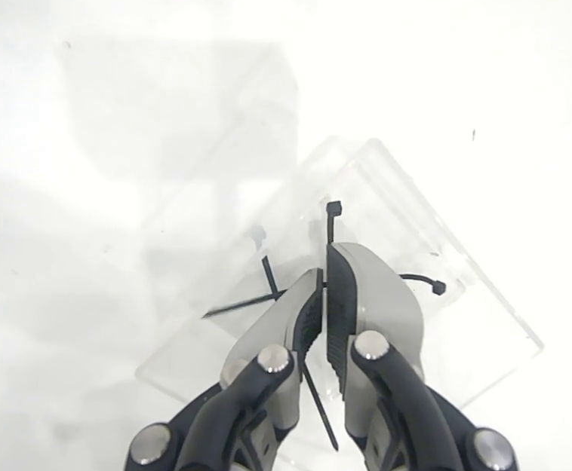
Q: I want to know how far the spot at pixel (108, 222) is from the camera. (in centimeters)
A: 12.8
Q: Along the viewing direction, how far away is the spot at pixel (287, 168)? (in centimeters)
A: 12.4
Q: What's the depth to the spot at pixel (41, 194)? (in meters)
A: 0.124
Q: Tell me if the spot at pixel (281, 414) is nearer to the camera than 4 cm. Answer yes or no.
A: No
